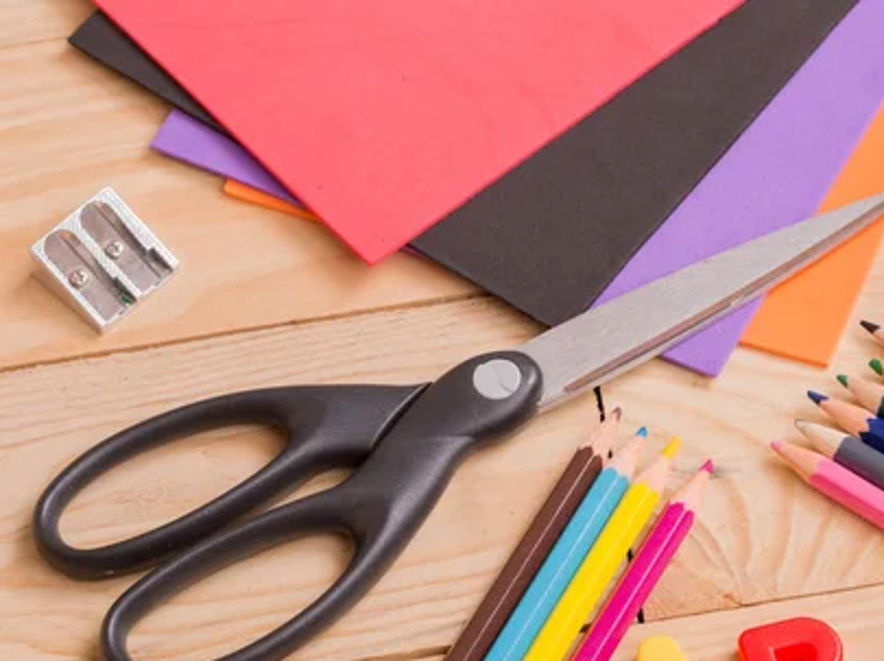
What's the z-distance of the metal pencil sharpener seen at (103, 260) from the camera? Report lengths in meters. Roughly is fine.
Answer:
0.54 m, roughly.
What's the z-distance of the scissors seen at (387, 450) from the camera? Report lengths in meters. Roughly is fine.
Answer:
0.51 m, roughly.
What's the z-distance of the point at (799, 70) from the camera? Report lengths in meters. Roughly is fine.
Answer:
0.57 m, roughly.
What's the z-distance of the point at (315, 319) from the camera? Report lengths in meters. Roughly is fine.
Answer:
0.54 m, roughly.
What's the z-distance of the point at (690, 260) from the camera? Report lengths in meters. Roughly is fine.
Answer:
0.55 m, roughly.
What's the z-distance of the point at (559, 217) from the camera? Report lengths in meters. Roughly is fine.
Answer:
0.56 m, roughly.
Next, the distance between the metal pencil sharpener seen at (103, 260) and the scissors seen at (387, 450). Report lengths in meters. Roughly is fine.
Answer:
That's roughly 0.09 m.
